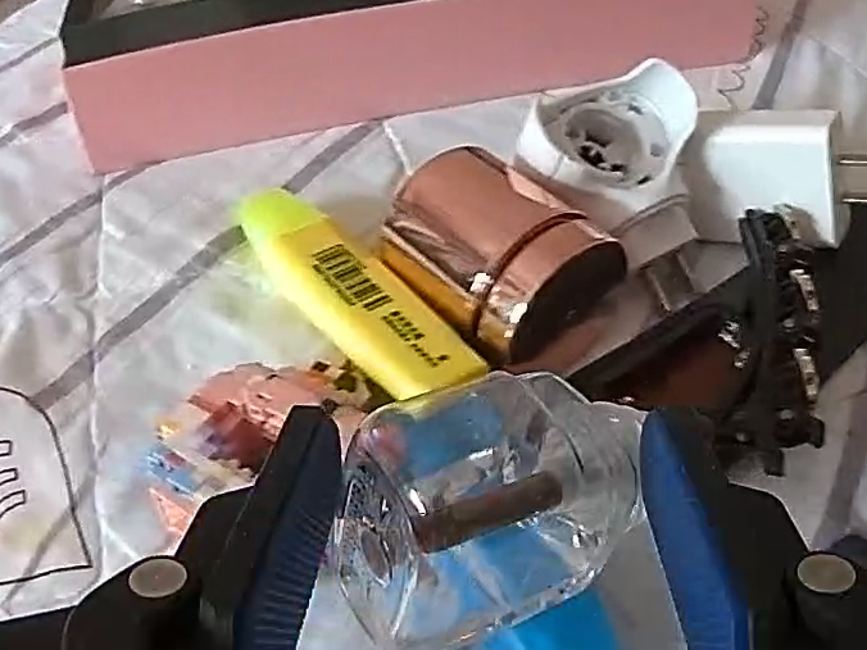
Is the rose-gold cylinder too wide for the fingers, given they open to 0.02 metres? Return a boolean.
True
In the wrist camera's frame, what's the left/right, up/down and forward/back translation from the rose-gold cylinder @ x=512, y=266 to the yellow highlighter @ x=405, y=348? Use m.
Left: 0.025 metres, down: 0.019 metres and back: 0.003 metres
